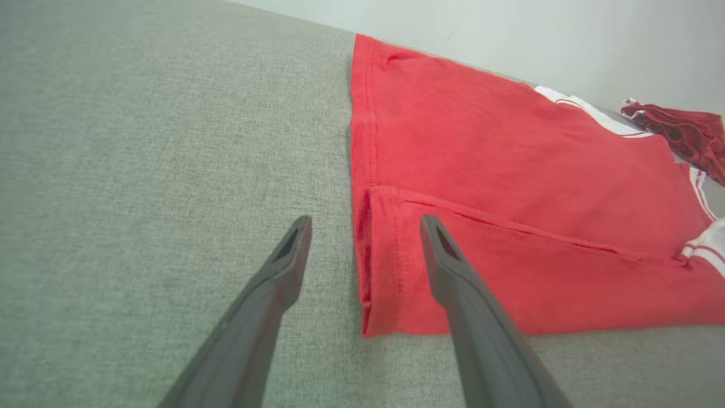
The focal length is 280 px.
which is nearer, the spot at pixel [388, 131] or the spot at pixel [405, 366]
spot at pixel [405, 366]
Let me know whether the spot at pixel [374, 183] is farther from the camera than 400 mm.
no
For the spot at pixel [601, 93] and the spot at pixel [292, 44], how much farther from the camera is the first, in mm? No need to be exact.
418
